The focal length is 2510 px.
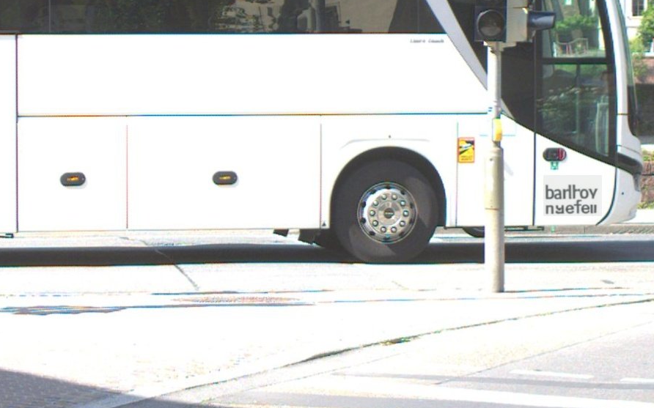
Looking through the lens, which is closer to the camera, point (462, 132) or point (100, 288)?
point (100, 288)

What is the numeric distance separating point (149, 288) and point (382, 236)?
3.46 metres

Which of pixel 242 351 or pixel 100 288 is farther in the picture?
pixel 100 288

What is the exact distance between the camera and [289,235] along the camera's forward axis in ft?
84.7

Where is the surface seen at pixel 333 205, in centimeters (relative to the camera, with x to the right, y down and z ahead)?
(7, 1, 2435)

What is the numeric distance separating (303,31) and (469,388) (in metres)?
9.88

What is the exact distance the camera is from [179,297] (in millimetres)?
21054

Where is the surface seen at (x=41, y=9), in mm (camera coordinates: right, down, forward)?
(-2725, -1846, 23875)

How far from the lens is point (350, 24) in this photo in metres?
24.5

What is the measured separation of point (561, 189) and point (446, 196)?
1.17 metres

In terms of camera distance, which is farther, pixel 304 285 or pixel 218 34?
pixel 218 34

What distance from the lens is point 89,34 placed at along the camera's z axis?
78.5ft

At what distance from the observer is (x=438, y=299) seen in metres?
20.3

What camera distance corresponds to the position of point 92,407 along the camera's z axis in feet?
44.5

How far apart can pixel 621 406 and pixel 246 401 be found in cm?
213

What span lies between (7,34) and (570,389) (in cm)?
1009

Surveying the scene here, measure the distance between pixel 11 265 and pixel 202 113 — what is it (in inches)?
94.0

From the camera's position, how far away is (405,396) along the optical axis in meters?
14.5

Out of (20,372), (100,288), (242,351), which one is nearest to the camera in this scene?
(20,372)

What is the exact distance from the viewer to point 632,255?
85.1 ft

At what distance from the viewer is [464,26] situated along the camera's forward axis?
973 inches

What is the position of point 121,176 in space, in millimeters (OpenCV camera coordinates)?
(-1974, -260, 24064)

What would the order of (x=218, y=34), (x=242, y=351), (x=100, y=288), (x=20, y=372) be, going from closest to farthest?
1. (x=20, y=372)
2. (x=242, y=351)
3. (x=100, y=288)
4. (x=218, y=34)
